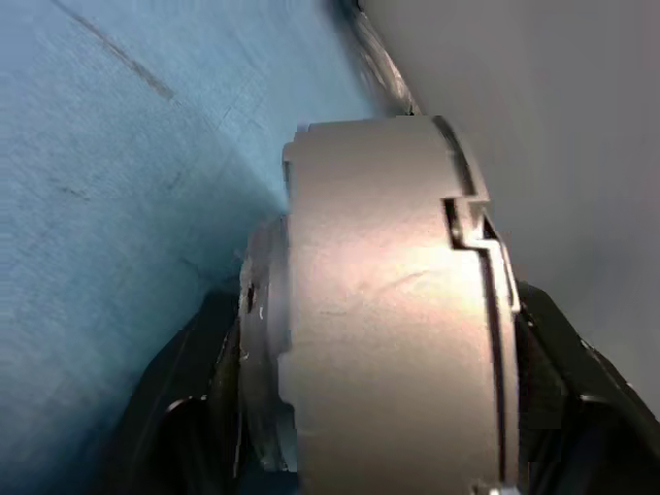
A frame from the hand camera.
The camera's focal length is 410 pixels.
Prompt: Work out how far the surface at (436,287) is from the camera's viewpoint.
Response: 63 mm

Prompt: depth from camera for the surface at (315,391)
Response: 60 mm

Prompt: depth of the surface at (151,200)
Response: 93 mm

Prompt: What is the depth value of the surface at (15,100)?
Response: 74 mm

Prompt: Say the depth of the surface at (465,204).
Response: 68 mm

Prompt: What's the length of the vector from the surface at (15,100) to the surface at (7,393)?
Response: 53 mm

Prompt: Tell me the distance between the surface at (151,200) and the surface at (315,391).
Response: 61 mm

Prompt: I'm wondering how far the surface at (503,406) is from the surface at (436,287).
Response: 22 mm

